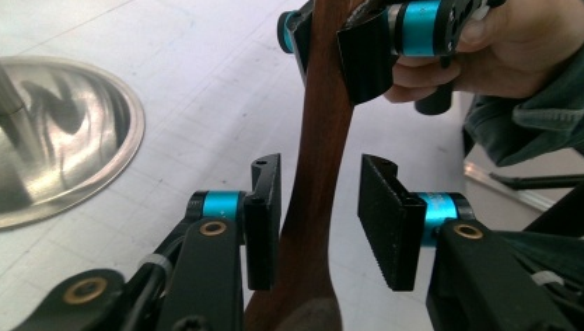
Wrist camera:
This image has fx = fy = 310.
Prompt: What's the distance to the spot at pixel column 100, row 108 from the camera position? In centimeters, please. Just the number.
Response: 21.4

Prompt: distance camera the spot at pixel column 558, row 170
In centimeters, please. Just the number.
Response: 135.1

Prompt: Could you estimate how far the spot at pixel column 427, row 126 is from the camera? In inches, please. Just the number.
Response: 12.1

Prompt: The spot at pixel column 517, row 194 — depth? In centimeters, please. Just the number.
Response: 127.0

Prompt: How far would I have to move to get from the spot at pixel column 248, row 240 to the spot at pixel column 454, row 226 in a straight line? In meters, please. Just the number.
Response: 0.048

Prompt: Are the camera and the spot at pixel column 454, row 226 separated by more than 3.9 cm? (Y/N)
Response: Y

